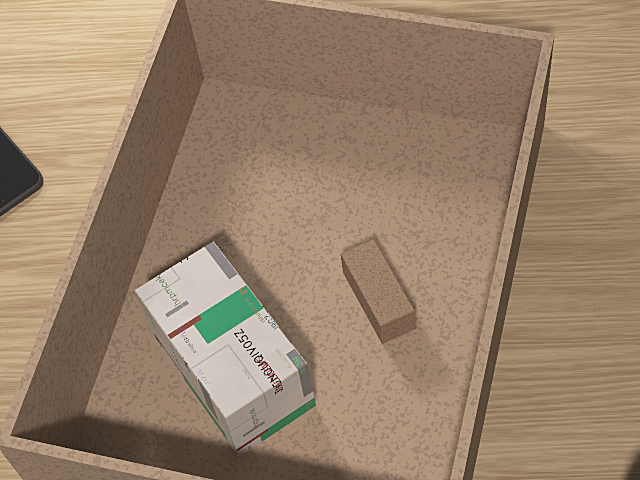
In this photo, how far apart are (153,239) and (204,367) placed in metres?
0.177

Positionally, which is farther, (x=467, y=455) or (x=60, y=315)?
(x=60, y=315)

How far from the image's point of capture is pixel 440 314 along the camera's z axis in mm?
1029

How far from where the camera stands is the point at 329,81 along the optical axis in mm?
1120

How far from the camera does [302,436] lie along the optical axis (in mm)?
988

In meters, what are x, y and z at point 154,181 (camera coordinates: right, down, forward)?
(-0.132, -0.047, 1.078)

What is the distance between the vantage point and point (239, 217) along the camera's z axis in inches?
42.80

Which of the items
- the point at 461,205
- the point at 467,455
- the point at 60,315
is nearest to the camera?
the point at 467,455

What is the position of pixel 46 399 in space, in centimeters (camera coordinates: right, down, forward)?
(-18.9, 11.0, 93.0)

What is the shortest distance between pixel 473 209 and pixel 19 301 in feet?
1.207

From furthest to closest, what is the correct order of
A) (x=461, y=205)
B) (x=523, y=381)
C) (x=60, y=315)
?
(x=461, y=205) > (x=523, y=381) > (x=60, y=315)

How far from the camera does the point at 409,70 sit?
3.542 feet

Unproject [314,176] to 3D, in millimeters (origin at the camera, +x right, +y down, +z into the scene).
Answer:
(-4, -52, 1101)

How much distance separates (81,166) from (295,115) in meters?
0.184

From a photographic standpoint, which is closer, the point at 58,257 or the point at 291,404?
the point at 291,404

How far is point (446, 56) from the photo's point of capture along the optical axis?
3.453 feet

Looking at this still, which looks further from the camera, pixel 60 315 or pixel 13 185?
pixel 13 185

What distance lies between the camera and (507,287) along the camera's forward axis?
0.978m

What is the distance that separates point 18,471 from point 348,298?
28.3 centimetres

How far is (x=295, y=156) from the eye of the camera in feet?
3.650

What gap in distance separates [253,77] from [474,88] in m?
0.192

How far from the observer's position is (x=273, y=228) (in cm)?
107.9

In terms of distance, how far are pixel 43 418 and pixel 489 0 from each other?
539 millimetres
